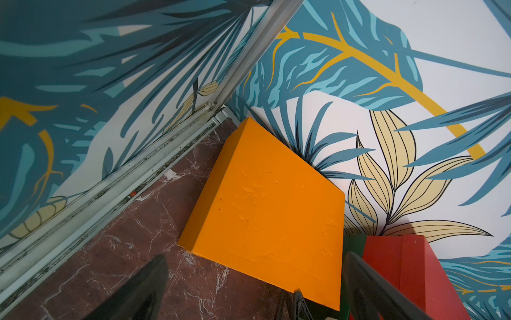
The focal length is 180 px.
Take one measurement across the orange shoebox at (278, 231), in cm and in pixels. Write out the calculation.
Actual size ≈ 25.3 cm
Endpoints: (257, 278), (309, 165)
Apparent size = √((309 − 257)² + (278 − 165)²) = 124 px
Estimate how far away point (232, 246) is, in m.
0.279
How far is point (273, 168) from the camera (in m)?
0.372
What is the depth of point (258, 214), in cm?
32.1
